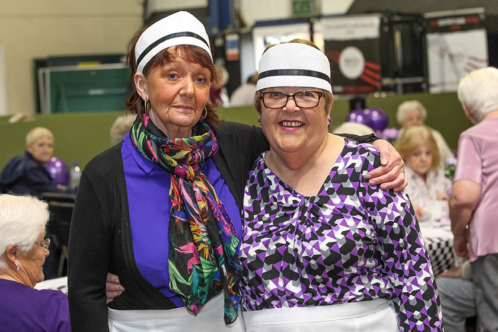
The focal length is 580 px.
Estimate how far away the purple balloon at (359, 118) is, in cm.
612.9
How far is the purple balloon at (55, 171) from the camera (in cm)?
602.3
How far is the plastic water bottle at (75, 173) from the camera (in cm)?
630.1
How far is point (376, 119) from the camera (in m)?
6.19
